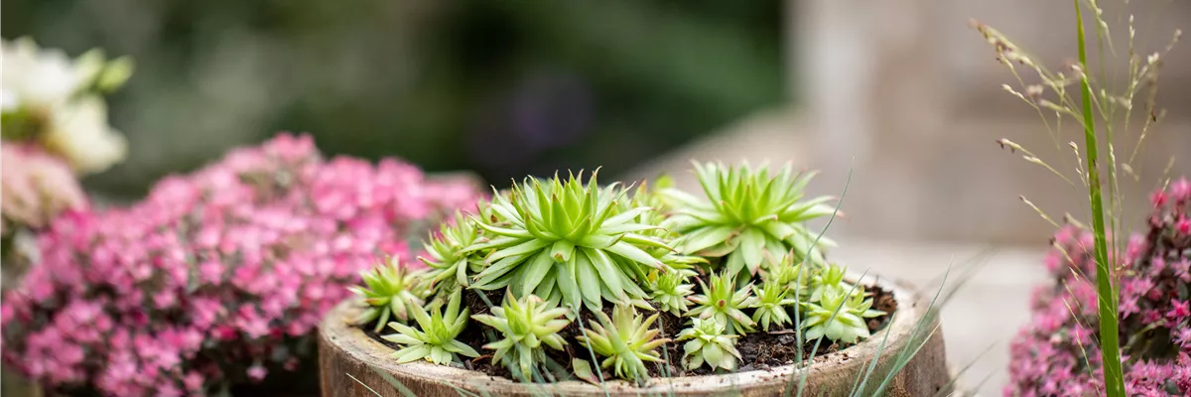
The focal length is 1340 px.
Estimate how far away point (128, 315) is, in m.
0.666
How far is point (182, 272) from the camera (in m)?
0.642
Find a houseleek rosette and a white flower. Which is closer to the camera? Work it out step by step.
Houseleek rosette: pixel (568, 243), depth ≈ 48.1 cm
White flower: pixel (84, 135), depth ≈ 87.2 cm
Compare the depths: 48.1 < 87.2
Answer: houseleek rosette
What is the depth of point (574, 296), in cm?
47.7
